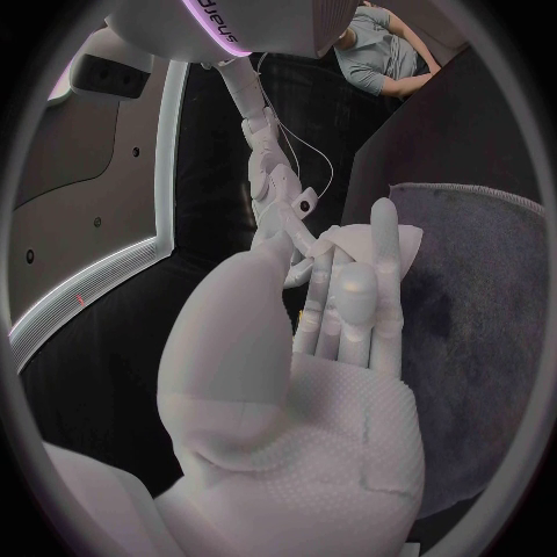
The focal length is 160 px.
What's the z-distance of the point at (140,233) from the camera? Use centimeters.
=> 102.2 cm
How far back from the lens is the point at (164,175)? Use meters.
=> 1.050 m
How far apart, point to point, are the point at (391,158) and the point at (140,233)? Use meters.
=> 1.628 m
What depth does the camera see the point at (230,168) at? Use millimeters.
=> 1088 mm
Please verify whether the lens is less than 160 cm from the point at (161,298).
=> yes
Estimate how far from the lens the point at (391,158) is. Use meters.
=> 0.229 m
